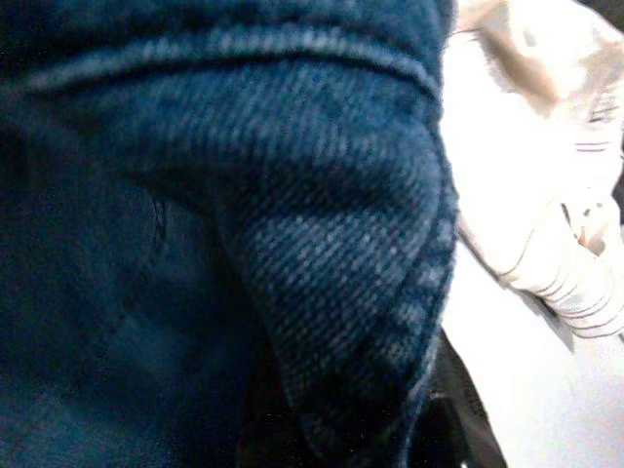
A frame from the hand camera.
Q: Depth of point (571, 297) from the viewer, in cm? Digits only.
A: 26.6
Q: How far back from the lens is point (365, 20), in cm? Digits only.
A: 5.1
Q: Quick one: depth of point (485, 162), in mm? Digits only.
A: 240
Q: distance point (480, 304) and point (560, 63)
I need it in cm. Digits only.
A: 18.2
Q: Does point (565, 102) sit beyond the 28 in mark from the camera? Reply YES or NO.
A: NO
